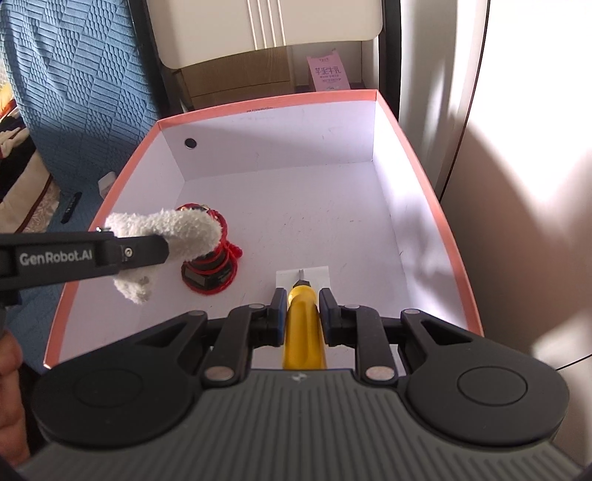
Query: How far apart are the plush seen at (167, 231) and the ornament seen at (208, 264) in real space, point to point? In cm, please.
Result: 12 cm.
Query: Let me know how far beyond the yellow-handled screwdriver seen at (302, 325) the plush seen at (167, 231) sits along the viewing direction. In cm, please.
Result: 5 cm.
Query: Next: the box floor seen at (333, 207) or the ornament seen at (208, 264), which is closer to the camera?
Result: The ornament.
